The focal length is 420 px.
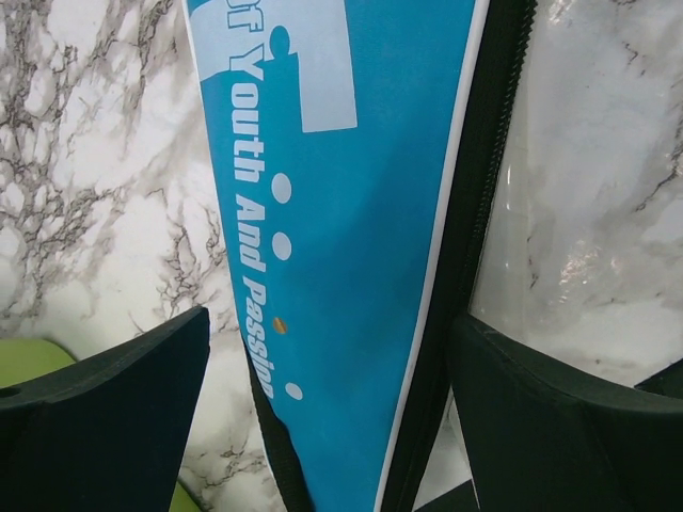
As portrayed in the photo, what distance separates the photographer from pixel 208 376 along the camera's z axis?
0.290 meters

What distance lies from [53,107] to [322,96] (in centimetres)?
24.2

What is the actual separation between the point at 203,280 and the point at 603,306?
0.730 feet

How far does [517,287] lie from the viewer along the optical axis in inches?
7.65

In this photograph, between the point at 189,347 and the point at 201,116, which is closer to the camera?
the point at 189,347

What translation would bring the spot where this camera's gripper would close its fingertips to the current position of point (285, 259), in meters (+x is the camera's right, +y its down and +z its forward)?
(-0.017, -0.019, 0.019)

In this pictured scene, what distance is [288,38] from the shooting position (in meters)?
0.142

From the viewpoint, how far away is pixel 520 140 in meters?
0.178

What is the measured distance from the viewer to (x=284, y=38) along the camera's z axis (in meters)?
0.142

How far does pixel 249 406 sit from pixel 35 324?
22.1 centimetres

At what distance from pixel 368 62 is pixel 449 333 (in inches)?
3.60

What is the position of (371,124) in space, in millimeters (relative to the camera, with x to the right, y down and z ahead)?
(9, -44, 134)

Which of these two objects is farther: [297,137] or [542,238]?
[542,238]

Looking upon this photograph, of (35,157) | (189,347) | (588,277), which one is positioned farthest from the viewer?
(35,157)

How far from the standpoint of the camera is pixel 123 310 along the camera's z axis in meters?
0.308

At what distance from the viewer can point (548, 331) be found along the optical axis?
0.637 feet

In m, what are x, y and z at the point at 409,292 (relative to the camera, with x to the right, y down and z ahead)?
(0.022, 0.011, 0.143)

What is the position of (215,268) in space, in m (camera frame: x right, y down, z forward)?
(-0.081, 0.004, 0.263)

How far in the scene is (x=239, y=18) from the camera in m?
0.149

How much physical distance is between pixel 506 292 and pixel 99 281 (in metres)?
0.283

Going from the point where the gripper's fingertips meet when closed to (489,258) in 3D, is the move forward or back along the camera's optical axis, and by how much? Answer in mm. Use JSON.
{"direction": "forward", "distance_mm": 47}

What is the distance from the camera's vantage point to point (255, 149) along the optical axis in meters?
0.162

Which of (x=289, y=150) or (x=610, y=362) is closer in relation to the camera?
(x=289, y=150)

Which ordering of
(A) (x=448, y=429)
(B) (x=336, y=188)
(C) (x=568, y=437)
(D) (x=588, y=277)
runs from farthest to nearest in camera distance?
(A) (x=448, y=429) → (D) (x=588, y=277) → (B) (x=336, y=188) → (C) (x=568, y=437)

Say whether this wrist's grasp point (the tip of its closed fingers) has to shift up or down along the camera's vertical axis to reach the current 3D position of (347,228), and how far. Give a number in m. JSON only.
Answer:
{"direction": "up", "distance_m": 0.030}

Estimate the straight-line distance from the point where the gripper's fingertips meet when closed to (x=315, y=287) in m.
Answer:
0.017
